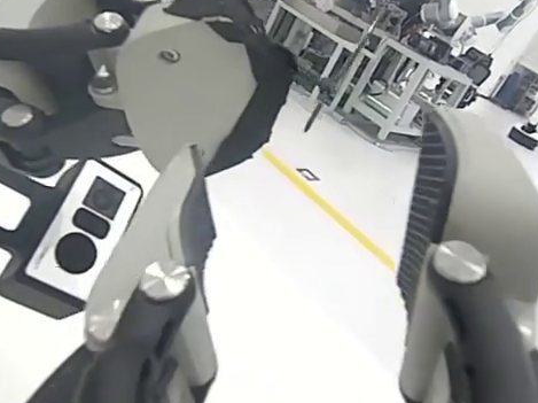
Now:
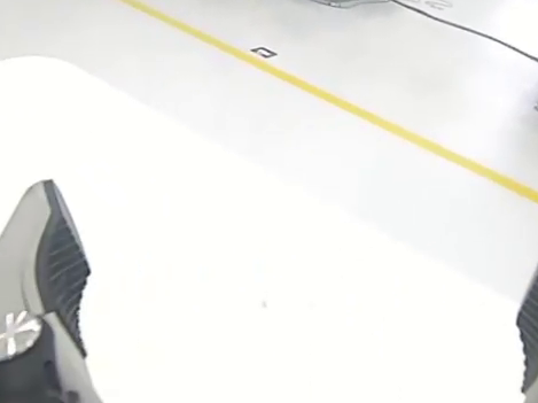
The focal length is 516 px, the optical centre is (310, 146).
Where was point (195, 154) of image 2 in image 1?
[300, 312]
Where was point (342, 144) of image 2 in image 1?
[365, 291]
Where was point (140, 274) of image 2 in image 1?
out of view
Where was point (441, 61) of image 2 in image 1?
hidden
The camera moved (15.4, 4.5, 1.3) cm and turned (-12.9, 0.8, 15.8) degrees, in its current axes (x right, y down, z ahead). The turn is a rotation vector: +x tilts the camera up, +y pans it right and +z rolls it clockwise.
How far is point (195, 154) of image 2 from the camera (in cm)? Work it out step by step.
Same point in image 1: (300, 312)
Lens distortion: small
Without the rotation = (300, 312) rotated by (12.9, -0.8, -15.8) degrees = (321, 190)
Shift in x = 321 - 195 = 126 px
Pixels from centre = 321 - 310 = 11 px
Depth = (focal length * move right - pixels from centre * move ahead) / shift = (516 * 15.4 - 11 * 1.3) / 126 = (7946.4 - 14.3) / 126 = 7932.1 / 126 = 63.0 cm
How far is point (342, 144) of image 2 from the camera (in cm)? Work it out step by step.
Same point in image 1: (365, 291)
Lens distortion: small
Without the rotation = (365, 291) rotated by (12.9, -0.8, -15.8) degrees = (377, 154)
Shift in x = 377 - 342 = 35 px
Pixels from centre = 377 - 310 = 67 px
Depth = (focal length * move right - pixels from centre * move ahead) / shift = (516 * 15.4 - 67 * 1.3) / 35 = (7946.4 - 87.1) / 35 = 7859.3 / 35 = 224.6 cm
